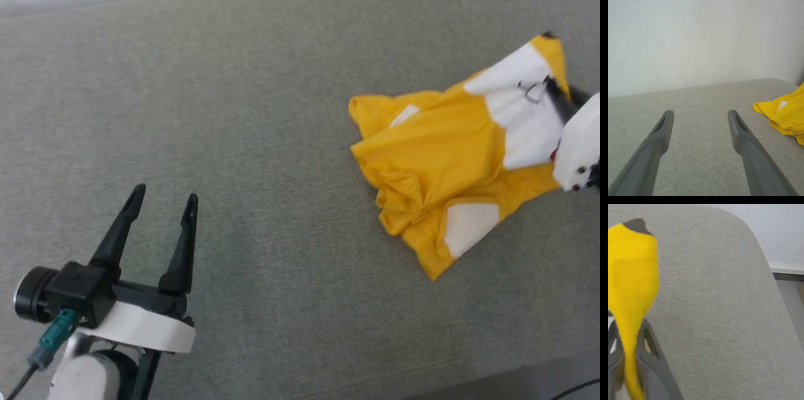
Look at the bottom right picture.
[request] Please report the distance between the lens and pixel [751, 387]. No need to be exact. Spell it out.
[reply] twenty-six centimetres
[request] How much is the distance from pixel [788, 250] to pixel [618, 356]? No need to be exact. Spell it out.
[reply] seventy-seven centimetres
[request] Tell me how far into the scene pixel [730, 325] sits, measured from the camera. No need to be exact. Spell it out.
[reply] twenty-nine centimetres
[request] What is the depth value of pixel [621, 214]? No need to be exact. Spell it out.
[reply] thirty centimetres
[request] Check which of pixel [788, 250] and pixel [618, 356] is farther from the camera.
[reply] pixel [788, 250]
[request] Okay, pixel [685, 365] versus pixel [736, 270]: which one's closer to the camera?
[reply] pixel [685, 365]
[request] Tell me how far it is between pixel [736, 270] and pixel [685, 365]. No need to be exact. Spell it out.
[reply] sixteen centimetres
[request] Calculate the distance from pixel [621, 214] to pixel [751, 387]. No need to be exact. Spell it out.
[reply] twenty-eight centimetres
